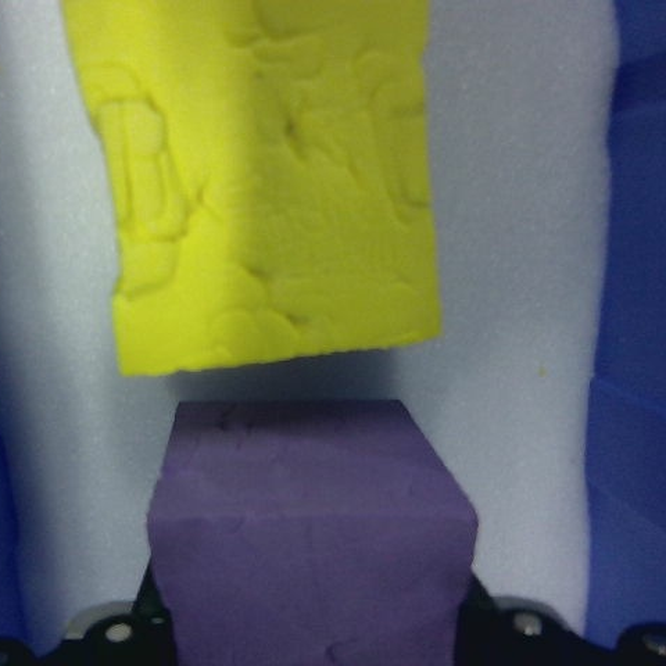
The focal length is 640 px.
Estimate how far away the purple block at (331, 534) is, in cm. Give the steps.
Physical span ≈ 5.6 cm
Edges: (149, 534), (476, 534)
Span in pixels = 476 - 149 = 327 px
Depth = focal length * physical span / span in pixels = 640 * 5.6 / 327 = 11.0 cm
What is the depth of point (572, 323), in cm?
17.9
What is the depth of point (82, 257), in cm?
16.5
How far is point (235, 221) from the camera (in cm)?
11.4
